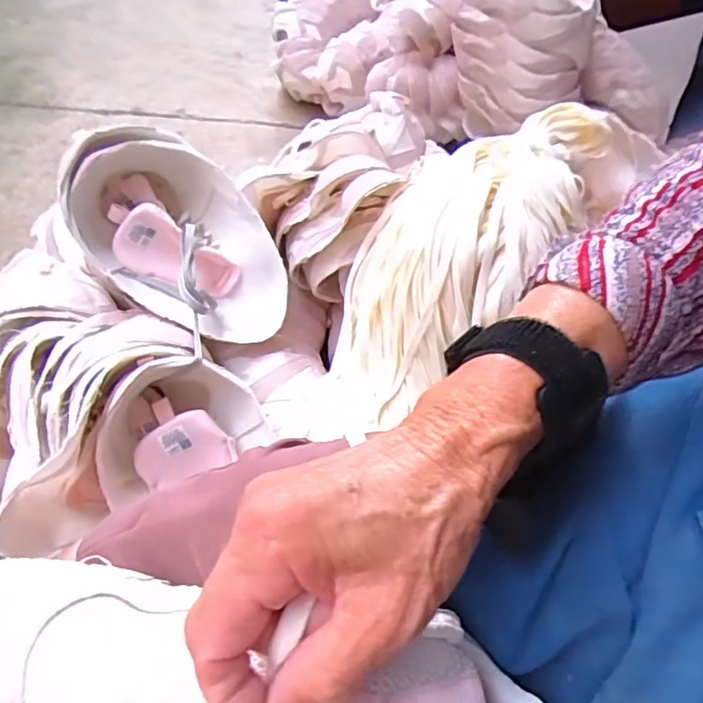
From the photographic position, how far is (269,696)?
185 millimetres

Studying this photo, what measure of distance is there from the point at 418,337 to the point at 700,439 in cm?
26.7

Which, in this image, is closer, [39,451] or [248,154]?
[39,451]

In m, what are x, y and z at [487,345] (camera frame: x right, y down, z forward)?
(0.054, -0.002, 0.232)

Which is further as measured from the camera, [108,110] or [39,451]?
[108,110]

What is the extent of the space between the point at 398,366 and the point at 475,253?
131mm

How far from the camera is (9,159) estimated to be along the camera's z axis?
3.777 ft

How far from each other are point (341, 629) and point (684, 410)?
0.747 feet

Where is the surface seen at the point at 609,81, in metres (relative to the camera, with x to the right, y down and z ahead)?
(0.448, -0.468, 1.018)

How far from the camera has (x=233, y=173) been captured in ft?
3.86

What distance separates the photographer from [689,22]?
3.988 ft

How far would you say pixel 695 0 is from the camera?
122.1cm

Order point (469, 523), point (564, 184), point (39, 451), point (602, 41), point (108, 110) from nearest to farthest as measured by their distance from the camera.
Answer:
point (469, 523)
point (564, 184)
point (39, 451)
point (602, 41)
point (108, 110)

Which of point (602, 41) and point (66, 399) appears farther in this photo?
point (602, 41)

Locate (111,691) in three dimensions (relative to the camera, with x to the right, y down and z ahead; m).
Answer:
(-0.079, 0.113, 0.194)

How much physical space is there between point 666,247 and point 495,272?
10.56 inches

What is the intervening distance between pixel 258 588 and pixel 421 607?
0.05 m

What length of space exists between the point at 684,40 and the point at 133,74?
121.8cm

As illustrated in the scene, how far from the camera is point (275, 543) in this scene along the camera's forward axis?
6.94 inches

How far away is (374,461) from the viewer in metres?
0.20

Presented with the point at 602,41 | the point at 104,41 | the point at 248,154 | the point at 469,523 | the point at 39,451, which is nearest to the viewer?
the point at 469,523

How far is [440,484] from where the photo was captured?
0.19 metres

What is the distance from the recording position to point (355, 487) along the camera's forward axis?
0.19 metres
